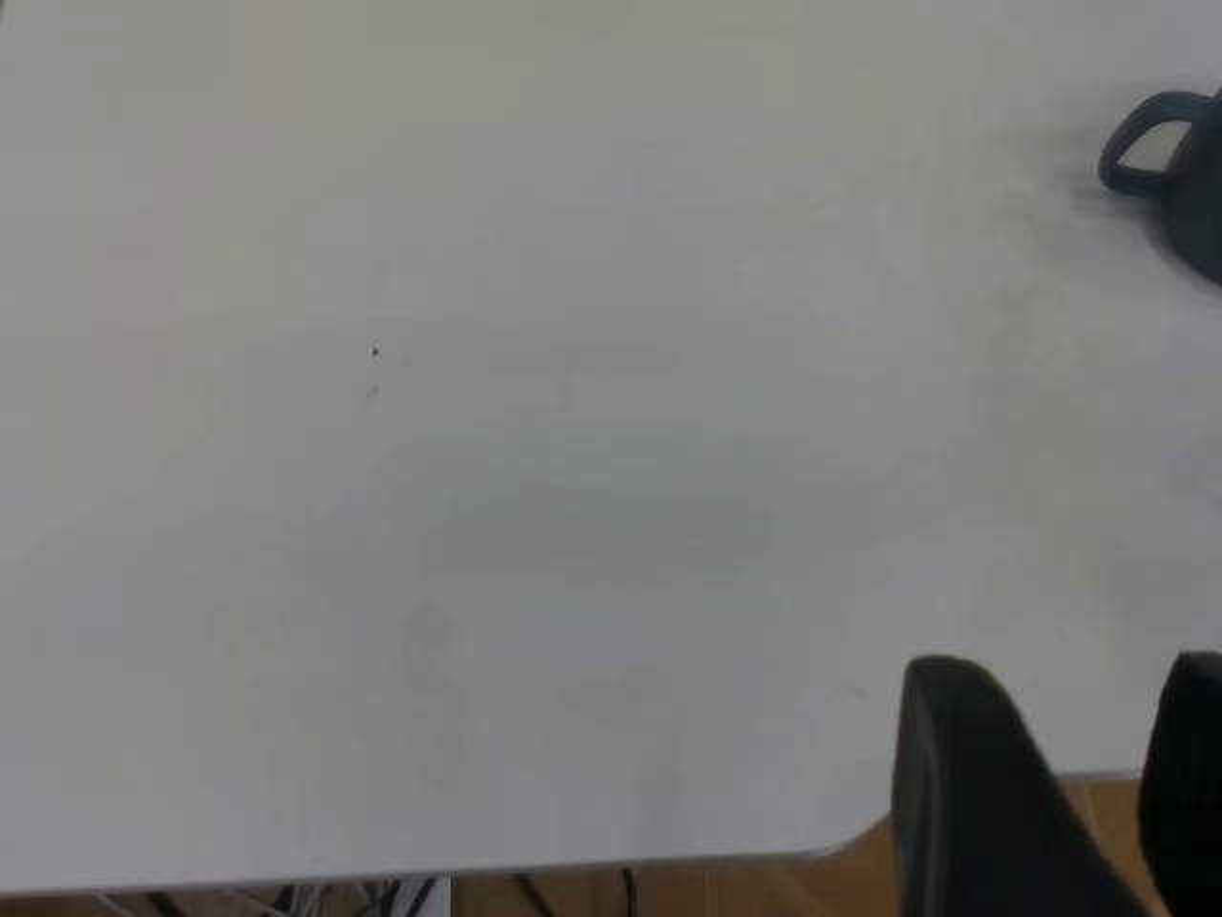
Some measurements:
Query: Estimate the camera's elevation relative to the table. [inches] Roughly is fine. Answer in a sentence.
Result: It's 19 in up.
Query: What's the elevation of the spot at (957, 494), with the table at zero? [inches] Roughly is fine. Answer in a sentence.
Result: It's 0 in up.
